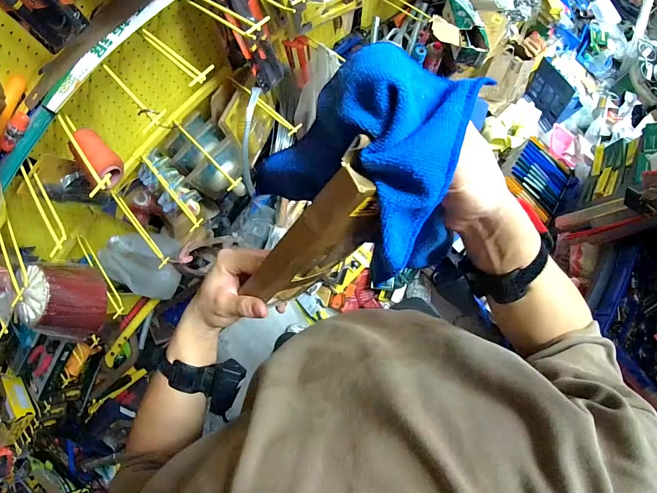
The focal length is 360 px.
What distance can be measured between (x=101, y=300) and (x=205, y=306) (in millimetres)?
310

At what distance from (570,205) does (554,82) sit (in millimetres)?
777

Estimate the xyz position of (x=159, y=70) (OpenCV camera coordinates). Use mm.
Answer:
(-378, -399, 671)

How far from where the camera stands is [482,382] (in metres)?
0.257

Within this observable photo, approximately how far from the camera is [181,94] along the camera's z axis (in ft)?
2.566

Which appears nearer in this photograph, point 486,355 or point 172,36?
point 486,355

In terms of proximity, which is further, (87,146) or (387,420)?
(87,146)

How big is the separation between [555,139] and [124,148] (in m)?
1.873

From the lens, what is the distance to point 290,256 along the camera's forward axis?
27.6 centimetres

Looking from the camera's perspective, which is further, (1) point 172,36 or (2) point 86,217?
(2) point 86,217

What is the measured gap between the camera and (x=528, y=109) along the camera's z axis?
1.637 m

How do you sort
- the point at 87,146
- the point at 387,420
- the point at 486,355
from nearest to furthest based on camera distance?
1. the point at 387,420
2. the point at 486,355
3. the point at 87,146

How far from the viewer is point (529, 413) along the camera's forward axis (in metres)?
0.193

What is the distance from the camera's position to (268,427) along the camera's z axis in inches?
10.83

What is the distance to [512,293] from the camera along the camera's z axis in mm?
298

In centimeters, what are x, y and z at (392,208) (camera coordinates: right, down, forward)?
(3.9, -2.3, 21.5)

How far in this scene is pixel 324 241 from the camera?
0.251 m

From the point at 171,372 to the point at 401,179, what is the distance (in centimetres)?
34.0

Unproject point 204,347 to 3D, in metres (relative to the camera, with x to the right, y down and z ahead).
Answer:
(-0.146, 0.118, 0.390)

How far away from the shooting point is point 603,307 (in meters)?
0.708

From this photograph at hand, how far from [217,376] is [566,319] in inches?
15.67

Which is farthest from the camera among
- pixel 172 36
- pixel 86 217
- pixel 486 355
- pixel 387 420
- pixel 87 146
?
pixel 86 217

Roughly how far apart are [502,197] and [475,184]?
1.47 inches
